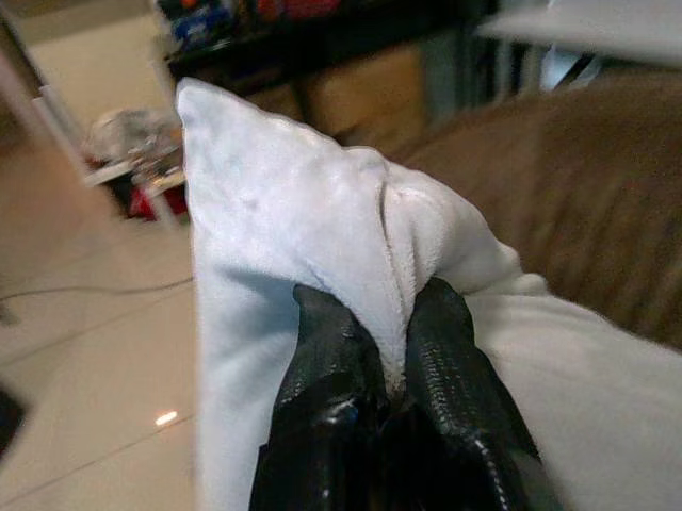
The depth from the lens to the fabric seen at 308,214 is 9.4cm.
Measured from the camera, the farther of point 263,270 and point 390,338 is point 263,270.
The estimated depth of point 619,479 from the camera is 8.6cm.
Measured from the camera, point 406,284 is 7.7cm away.
